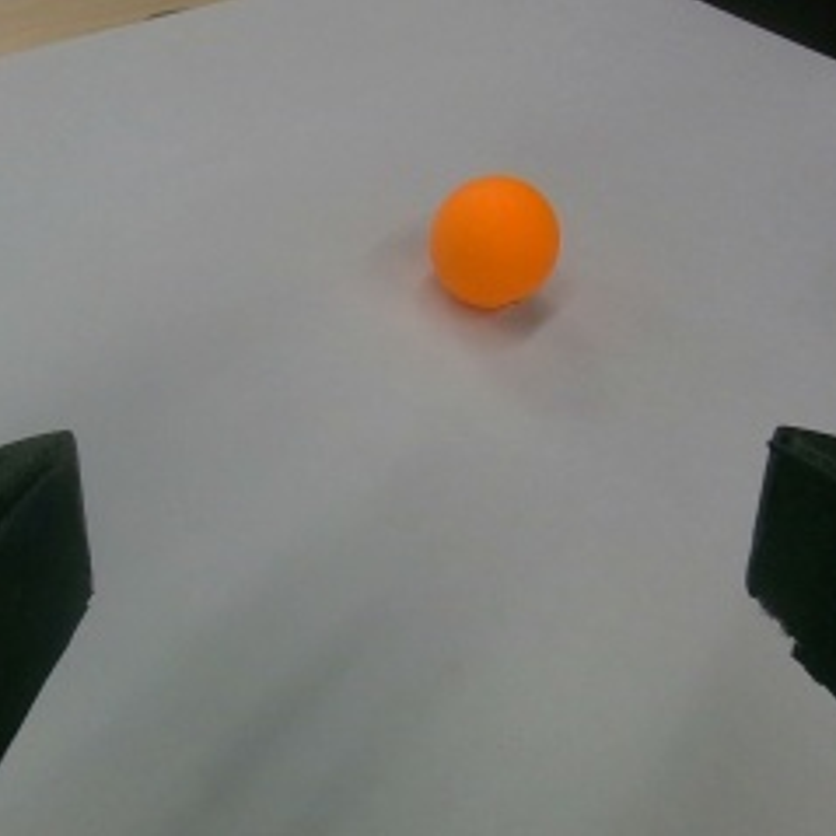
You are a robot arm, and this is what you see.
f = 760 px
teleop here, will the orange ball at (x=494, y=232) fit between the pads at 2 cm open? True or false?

False

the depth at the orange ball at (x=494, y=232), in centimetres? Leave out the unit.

22.2

